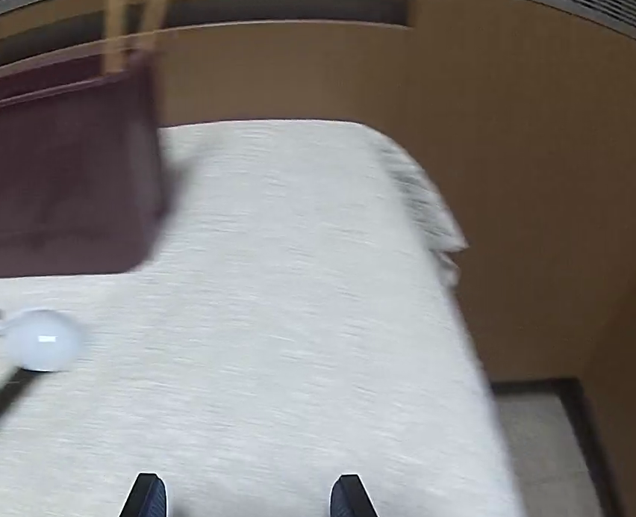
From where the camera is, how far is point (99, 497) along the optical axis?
0.419 feet

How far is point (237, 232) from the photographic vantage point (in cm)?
25.4

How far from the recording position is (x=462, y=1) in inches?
14.10

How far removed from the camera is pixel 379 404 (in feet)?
0.552

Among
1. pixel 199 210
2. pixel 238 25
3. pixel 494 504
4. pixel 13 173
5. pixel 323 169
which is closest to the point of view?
pixel 494 504

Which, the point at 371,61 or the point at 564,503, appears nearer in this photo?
the point at 371,61

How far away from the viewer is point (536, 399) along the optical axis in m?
0.793

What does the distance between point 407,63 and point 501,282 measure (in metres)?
0.305

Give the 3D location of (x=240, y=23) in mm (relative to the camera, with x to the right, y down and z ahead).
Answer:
(-57, -207, 358)

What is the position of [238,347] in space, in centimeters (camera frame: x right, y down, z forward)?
(-3.3, 3.7, 18.7)

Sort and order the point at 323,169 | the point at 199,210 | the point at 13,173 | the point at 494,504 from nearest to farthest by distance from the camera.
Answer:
the point at 494,504 < the point at 13,173 < the point at 199,210 < the point at 323,169

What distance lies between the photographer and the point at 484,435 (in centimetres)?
15.9

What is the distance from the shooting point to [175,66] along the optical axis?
1.220ft

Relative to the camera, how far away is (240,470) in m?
0.142

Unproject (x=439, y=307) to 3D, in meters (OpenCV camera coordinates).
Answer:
(0.058, 0.021, 0.214)

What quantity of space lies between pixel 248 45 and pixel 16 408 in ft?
1.104

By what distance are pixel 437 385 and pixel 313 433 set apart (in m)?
0.056

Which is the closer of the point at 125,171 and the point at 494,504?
the point at 494,504

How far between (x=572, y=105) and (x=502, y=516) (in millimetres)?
439

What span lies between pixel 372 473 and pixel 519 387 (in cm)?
78.2

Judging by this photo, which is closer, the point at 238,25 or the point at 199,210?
the point at 199,210

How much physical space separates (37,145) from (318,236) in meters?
0.152

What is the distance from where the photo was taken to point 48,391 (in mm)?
161
